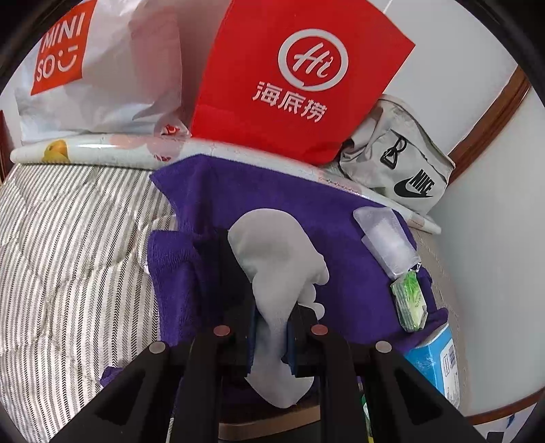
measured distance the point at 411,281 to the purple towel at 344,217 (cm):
13.2
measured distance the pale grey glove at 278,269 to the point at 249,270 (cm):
1.4
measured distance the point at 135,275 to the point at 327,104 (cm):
28.5
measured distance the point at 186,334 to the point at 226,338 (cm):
4.9
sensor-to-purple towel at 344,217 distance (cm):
26.5
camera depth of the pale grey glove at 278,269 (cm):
9.6
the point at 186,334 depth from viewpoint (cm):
10.4
